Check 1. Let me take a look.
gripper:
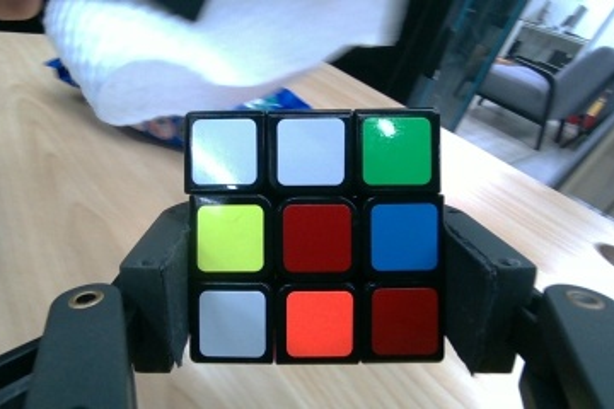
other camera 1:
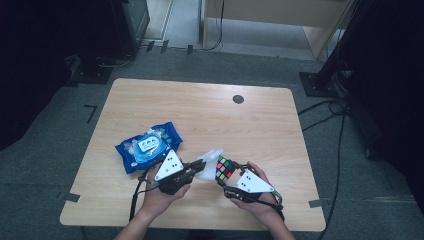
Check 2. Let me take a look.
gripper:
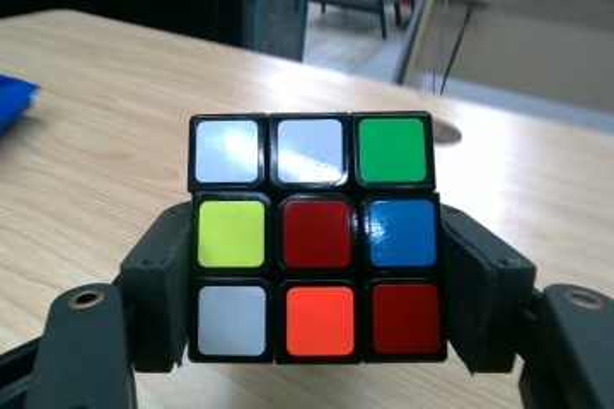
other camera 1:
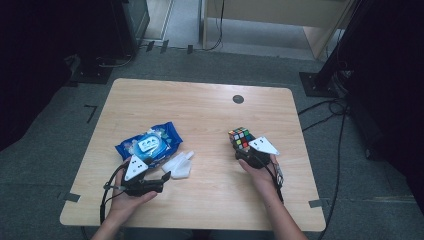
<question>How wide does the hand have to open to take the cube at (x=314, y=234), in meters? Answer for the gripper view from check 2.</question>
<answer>approximately 0.015 metres</answer>
